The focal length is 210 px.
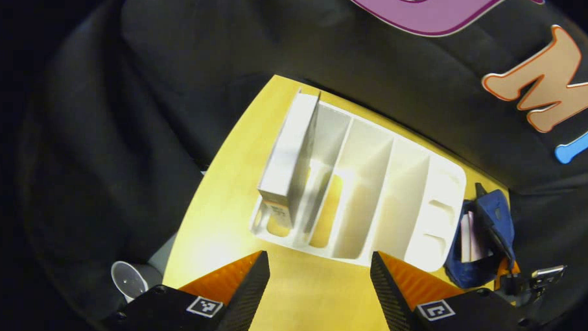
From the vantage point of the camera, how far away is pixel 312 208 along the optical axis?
422mm

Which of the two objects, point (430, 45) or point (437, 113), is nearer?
point (430, 45)

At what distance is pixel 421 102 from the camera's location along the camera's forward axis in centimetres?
41.6

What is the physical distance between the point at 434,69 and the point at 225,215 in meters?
0.542

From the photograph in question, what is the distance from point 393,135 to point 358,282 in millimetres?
360

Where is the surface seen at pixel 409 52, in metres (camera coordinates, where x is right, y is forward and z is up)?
(0.209, 0.298, 0.252)

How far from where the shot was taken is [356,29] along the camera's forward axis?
0.301 m

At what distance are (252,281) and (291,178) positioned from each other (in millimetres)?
128

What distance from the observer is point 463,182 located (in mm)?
306

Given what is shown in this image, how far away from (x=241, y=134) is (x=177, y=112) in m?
0.241

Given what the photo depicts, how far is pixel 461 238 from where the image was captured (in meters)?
0.386

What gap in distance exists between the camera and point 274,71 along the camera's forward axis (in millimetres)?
530

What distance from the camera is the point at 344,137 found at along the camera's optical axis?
1.126ft

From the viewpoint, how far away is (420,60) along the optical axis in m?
0.301

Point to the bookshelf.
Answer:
[363, 195]

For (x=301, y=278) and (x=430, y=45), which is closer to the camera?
(x=430, y=45)

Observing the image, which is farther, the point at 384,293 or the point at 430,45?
the point at 430,45

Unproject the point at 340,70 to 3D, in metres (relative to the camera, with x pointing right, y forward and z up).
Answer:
(0.103, 0.439, 0.259)
